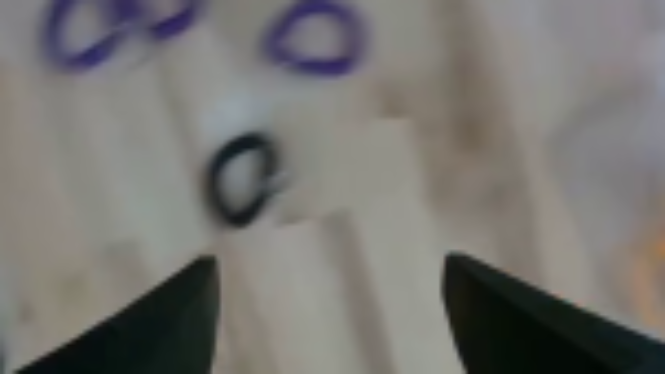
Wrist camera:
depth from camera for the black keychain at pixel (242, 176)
roughly 29.2 centimetres

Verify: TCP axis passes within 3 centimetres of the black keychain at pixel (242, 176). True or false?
false

